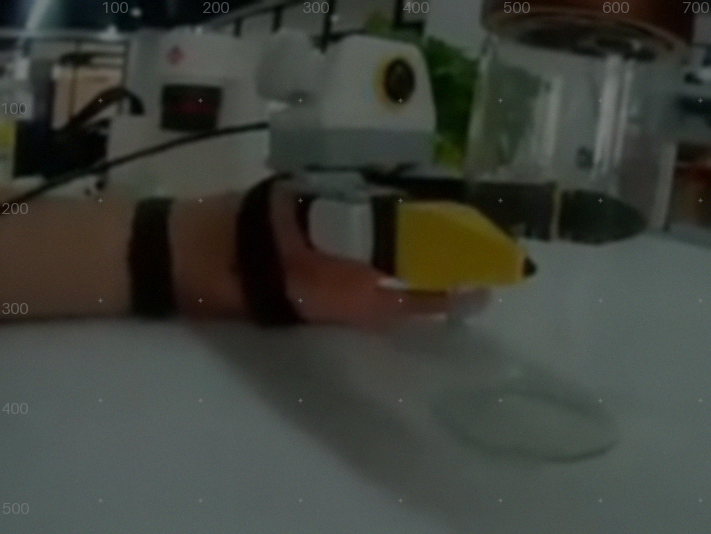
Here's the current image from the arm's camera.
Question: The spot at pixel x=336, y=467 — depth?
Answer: 6.9 in

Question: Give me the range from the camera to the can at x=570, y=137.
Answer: 6.5 in

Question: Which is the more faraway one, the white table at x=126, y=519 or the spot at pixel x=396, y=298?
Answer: the spot at pixel x=396, y=298

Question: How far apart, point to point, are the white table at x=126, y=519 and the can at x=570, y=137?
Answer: 6.7 in

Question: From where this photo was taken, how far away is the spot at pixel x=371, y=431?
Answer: 7.9 in

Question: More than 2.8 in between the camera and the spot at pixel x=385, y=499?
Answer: yep

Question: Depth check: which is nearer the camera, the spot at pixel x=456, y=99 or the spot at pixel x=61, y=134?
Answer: the spot at pixel x=456, y=99

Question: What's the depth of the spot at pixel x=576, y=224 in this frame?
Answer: 6.7 in

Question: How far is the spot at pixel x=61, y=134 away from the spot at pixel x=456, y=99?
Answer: 36.0 in

